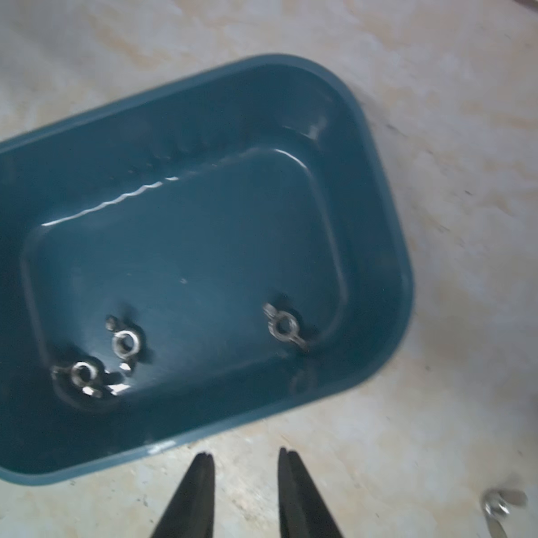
Q: Could you work out how far sideways the hand must move to line up with the glossy storage box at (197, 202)?
A: left by 42 millimetres
Q: Along the approach axis, how far is the glossy storage box ahead of the jaws?
A: about 154 millimetres
